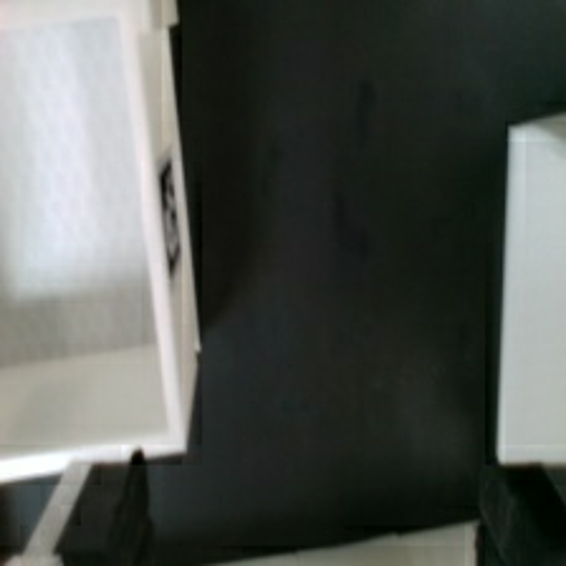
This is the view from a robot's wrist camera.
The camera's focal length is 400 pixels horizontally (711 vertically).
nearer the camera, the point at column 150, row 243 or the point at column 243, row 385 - the point at column 150, row 243
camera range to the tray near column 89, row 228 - 16.1 centimeters
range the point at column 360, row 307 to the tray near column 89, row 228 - 11.5 centimeters
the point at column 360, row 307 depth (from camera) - 17.9 centimeters
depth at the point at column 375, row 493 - 20.0 centimeters
